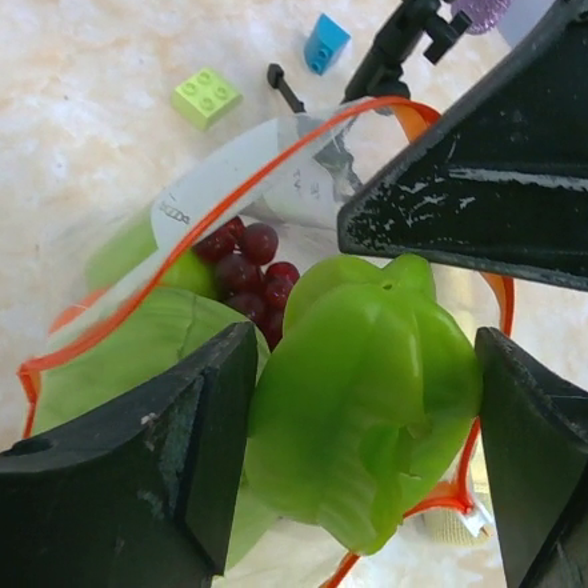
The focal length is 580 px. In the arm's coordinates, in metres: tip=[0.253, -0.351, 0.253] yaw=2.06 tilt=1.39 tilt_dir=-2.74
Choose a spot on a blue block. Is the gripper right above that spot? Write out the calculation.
Blue block: pixel (327, 42)
Where the gripper would land: (361, 342)
Gap right in the picture: about 0.056 m (measured parallel to the ground, though from here the point appears left of the landing spot)
Gap up in the picture: about 0.344 m
Picture right, in the arm's axes = (cos(yaw), sin(yaw)) = (cos(2.06), sin(2.06)) = (-0.470, 0.883)
Picture up, in the arm's axes = (-sin(yaw), cos(yaw)) = (-0.883, -0.470)
Move = gap right * picture right + gap up * picture up = 0.056 * (-0.470, 0.883) + 0.344 * (-0.883, -0.470) = (-0.330, -0.112) m
Goal = tip + move = (0.253, -0.351) + (-0.330, -0.112) = (-0.077, -0.463) m
Distance to move = sqrt((-0.330)^2 + (-0.112)^2) = 0.348 m
Lined up (within 0.02 m)? 0.348 >= 0.02, so no
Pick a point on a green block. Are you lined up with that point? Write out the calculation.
Green block: pixel (207, 95)
Where the gripper would land: (361, 342)
Gap right in the picture: about -0.030 m
Gap up in the picture: about 0.260 m
Picture right, in the arm's axes = (cos(yaw), sin(yaw)) = (cos(2.06), sin(2.06)) = (-0.470, 0.883)
Picture up, in the arm's axes = (-sin(yaw), cos(yaw)) = (-0.883, -0.470)
Move = gap right * picture right + gap up * picture up = -0.030 * (-0.470, 0.883) + 0.260 * (-0.883, -0.470) = (-0.215, -0.149) m
Goal = tip + move = (0.253, -0.351) + (-0.215, -0.149) = (0.038, -0.500) m
Distance to move = sqrt((-0.215)^2 + (-0.149)^2) = 0.262 m
Lined up (within 0.02 m)? 0.262 >= 0.02, so no
